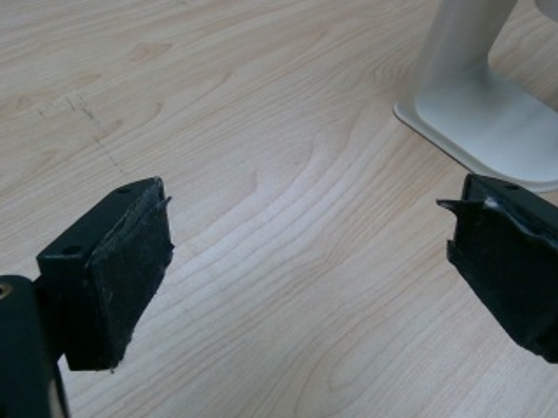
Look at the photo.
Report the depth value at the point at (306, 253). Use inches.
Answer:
8.8 inches
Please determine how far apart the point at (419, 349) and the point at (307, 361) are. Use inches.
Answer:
2.3 inches
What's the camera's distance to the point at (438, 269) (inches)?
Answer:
8.7 inches
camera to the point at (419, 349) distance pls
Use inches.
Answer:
7.7 inches
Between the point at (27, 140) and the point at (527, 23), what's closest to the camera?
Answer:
The point at (27, 140)
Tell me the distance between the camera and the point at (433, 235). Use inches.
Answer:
9.3 inches
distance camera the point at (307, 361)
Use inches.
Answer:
7.4 inches
